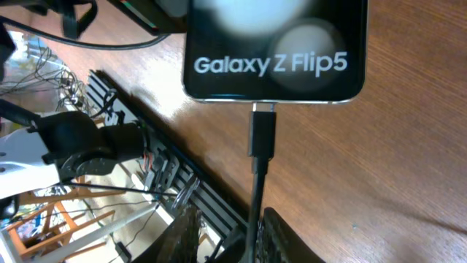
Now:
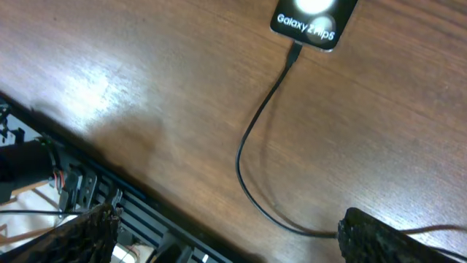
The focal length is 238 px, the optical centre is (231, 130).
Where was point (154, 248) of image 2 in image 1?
[221, 238]
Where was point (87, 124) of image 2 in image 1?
[175, 114]
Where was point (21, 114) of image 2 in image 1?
[123, 98]
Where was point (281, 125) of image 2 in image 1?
[376, 143]
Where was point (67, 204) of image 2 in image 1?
[152, 182]
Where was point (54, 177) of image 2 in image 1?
[143, 157]
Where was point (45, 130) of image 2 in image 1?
[141, 114]
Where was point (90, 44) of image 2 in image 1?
hidden
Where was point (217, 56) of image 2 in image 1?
hidden
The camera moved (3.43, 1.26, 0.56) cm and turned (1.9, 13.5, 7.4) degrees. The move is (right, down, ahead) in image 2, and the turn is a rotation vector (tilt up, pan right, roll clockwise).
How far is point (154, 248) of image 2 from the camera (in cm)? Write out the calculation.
Match in image 1: (221, 238)
Lens distortion: small
With the camera's turn undone = (221, 238) rotated by (-1.9, -13.5, -7.4) degrees = (178, 255)
Disparity in x = 178 − 154 = 24 px
Pixels from centre = 178 − 231 = -53 px
Depth = (focal length × move right − pixels from centre × move ahead) ÷ disparity = (238 × 3.43 − (-53) × 0.56) ÷ 24 = (816.34 − (-29.68)) ÷ 24 = 846.02 ÷ 24 = 35.3 cm
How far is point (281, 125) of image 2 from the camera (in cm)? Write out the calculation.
Match in image 1: (376, 143)
Lens distortion: small
With the camera's turn undone = (376, 143) rotated by (-1.9, -13.5, -7.4) degrees = (309, 136)
Disparity in x = 309 − 281 = 28 px
Pixels from centre = 309 − 231 = 78 px
Depth = (focal length × move right − pixels from centre × move ahead) ÷ disparity = (238 × 3.43 − 78 × 0.56) ÷ 28 = (816.34 − 43.68) ÷ 28 = 772.66 ÷ 28 = 27.6 cm
